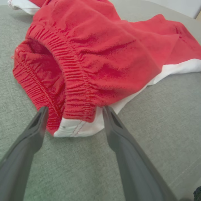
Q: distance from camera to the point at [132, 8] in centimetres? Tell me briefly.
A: Approximately 38.9 centimeters.
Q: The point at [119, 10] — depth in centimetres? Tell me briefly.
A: Maybe 34.9 centimeters.
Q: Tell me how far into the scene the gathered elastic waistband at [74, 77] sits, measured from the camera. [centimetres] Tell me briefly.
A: Around 10.2 centimeters.
